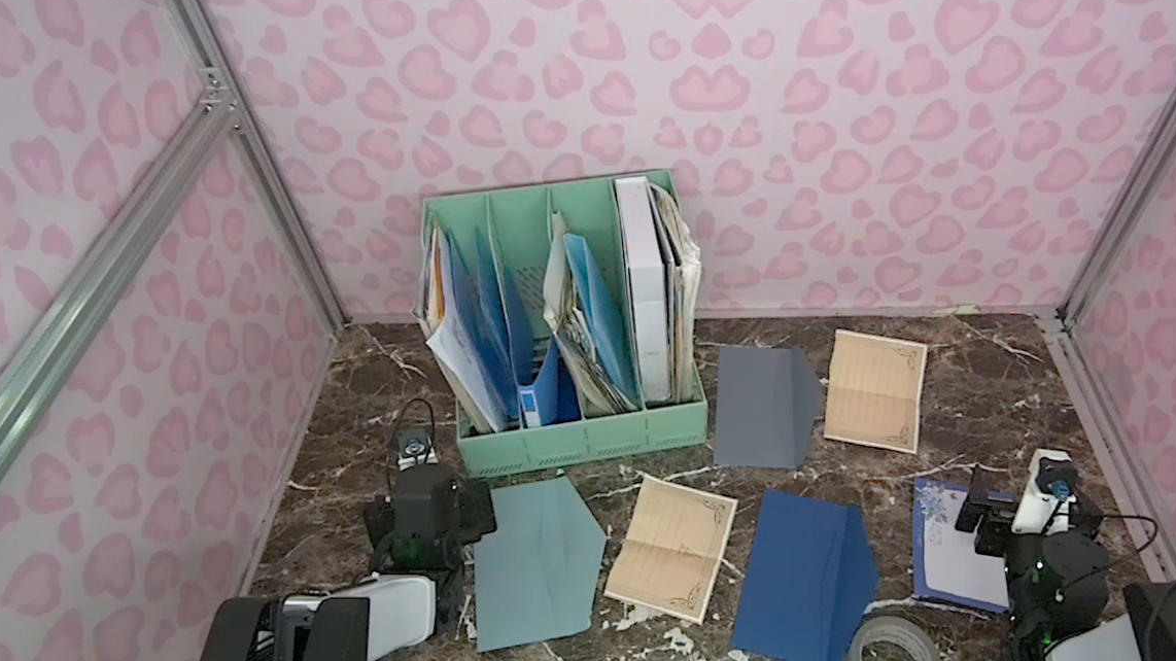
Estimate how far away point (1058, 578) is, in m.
0.699
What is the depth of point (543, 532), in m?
0.989
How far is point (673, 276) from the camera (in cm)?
94.1
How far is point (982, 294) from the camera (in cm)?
125.2
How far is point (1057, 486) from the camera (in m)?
0.759
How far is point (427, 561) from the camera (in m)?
0.748
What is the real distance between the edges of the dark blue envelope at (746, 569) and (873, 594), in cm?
15.5
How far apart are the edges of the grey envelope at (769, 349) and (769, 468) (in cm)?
20.7
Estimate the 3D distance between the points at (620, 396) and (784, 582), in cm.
31.2
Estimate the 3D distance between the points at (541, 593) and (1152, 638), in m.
0.646
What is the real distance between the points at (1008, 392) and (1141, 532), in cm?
25.2
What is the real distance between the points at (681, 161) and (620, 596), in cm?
58.6
